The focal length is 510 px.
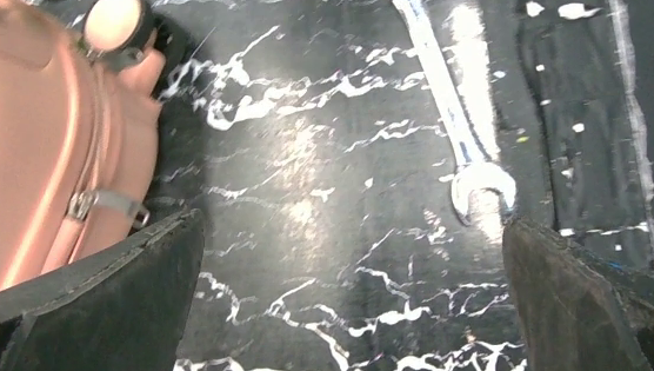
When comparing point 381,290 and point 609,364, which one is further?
point 381,290

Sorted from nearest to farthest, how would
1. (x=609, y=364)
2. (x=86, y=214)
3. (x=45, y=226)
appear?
(x=609, y=364) → (x=45, y=226) → (x=86, y=214)

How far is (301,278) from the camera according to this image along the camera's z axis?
1.225ft

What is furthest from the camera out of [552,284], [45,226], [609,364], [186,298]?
[45,226]

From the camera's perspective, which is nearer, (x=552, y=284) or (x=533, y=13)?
(x=552, y=284)

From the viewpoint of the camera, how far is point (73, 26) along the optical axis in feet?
1.363

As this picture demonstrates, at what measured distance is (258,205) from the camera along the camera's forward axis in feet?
1.255

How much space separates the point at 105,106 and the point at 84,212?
59mm

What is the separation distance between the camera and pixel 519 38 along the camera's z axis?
375 mm

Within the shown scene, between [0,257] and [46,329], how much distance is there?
19.5 centimetres

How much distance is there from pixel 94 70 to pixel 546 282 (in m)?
0.262

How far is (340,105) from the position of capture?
383mm

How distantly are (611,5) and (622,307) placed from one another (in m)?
0.365

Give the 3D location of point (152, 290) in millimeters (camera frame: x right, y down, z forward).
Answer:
(-39, 24, 119)

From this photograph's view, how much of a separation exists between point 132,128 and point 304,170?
12.2cm

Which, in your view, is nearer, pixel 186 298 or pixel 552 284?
pixel 552 284

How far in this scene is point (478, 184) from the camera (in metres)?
0.362

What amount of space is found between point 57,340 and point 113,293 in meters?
0.018

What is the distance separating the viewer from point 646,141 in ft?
1.153

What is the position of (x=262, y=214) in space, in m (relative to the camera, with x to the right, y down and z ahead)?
(-0.046, 0.021, 0.382)

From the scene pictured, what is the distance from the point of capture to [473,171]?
364 millimetres

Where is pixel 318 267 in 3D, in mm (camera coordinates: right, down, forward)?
(-5, 59, 373)

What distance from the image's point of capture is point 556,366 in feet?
0.360
